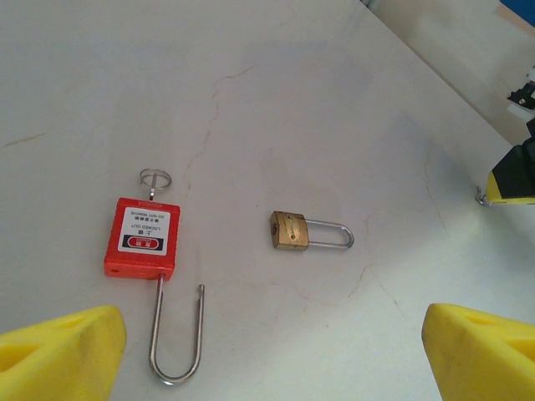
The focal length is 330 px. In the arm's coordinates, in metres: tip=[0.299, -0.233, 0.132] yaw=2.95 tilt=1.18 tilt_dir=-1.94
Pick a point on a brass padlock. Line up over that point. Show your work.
Brass padlock: at (292, 231)
Going straight down, the gripper lands at: (192, 392)
Offset right in the image ≈ 0.058 m
Offset up in the image ≈ 0.109 m
Image right, in the arm's axes = (cos(yaw), sin(yaw)) = (cos(2.95), sin(2.95)) = (-0.982, 0.190)
Image up, in the arm's axes = (-sin(yaw), cos(yaw)) = (-0.190, -0.982)
Move = offset right × image right + offset up × image up = 0.058 × (-0.982, 0.190) + 0.109 × (-0.190, -0.982) = (-0.078, -0.096) m
New position = tip + move = (0.299, -0.233) + (-0.078, -0.096) = (0.221, -0.329) m
Distance to move = √((-0.078)² + (-0.096)²) = 0.124 m
Already lined up (within 0.02 m)? 0.124 ≥ 0.02, so no
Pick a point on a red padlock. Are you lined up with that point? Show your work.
Red padlock: at (140, 238)
Going straight down, the gripper lands at: (192, 392)
Offset right in the image ≈ -0.046 m
Offset up in the image ≈ 0.074 m
Image right, in the arm's axes = (cos(yaw), sin(yaw)) = (cos(2.95), sin(2.95)) = (-0.982, 0.190)
Image up, in the arm's axes = (-sin(yaw), cos(yaw)) = (-0.190, -0.982)
Move = offset right × image right + offset up × image up = -0.046 × (-0.982, 0.190) + 0.074 × (-0.190, -0.982) = (0.031, -0.081) m
New position = tip + move = (0.299, -0.233) + (0.031, -0.081) = (0.330, -0.314) m
Distance to move = √(0.031² + (-0.081)²) = 0.087 m
Lined up (within 0.02 m)? 0.087 ≥ 0.02, so no
